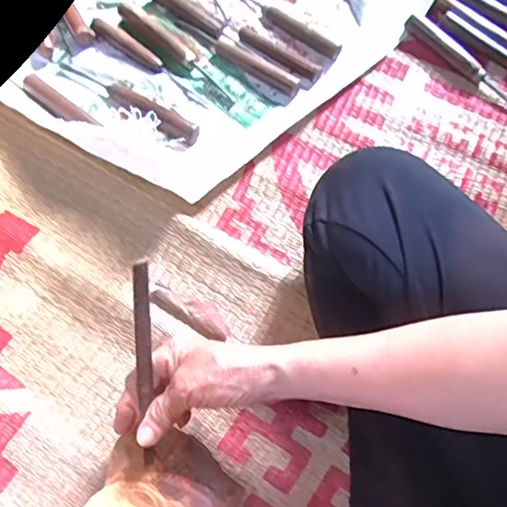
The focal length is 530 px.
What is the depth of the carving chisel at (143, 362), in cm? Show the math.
Opposite edges: (139, 260), (149, 466)
Real size: about 16.1 cm
Size in pixels = sqrt((149 - 139)^2 + (466 - 260)^2) = 206 px
Depth = focal length * real size / size in pixels = 530 * 16.1 / 206 = 41.4 cm
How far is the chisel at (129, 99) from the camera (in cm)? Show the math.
Opposite edges: (66, 63), (192, 145)
Real size: about 16.5 cm
Size in pixels = sqrt((192 - 66)^2 + (145 - 63)^2) = 150 px
Depth = focal length * real size / size in pixels = 530 * 16.5 / 150 = 58.3 cm
